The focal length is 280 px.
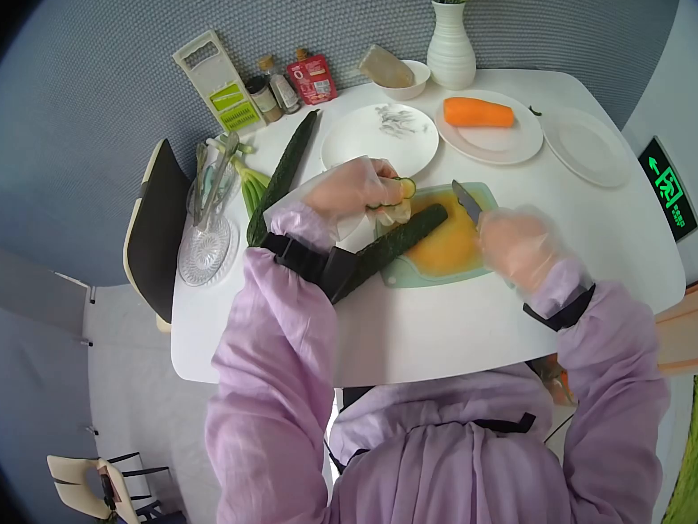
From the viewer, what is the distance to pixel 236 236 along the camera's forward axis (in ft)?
1.576

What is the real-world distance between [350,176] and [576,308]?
0.274m

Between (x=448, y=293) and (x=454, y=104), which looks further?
(x=454, y=104)

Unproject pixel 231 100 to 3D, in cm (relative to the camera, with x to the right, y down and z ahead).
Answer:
(-27.5, -36.4, 50.6)

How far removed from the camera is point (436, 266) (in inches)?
13.78

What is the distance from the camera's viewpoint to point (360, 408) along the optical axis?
0.468m

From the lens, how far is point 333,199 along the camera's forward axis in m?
0.275

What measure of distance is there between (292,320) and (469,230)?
26.2 cm

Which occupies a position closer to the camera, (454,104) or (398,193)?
(398,193)

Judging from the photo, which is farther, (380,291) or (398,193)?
(380,291)

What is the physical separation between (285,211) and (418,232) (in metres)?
0.170

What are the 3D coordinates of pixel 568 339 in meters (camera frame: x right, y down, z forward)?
(0.225, 0.081, 0.209)

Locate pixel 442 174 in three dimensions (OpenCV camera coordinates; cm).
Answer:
(14.6, -13.9, 40.0)

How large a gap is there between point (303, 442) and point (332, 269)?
0.596ft

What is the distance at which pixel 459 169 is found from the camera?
1.292 ft

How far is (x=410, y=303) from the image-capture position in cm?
34.7

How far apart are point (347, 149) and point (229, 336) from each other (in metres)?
0.361

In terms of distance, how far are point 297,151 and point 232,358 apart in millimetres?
385

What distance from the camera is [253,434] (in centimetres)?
18.8

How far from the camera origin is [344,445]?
42.2cm

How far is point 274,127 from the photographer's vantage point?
0.568 meters
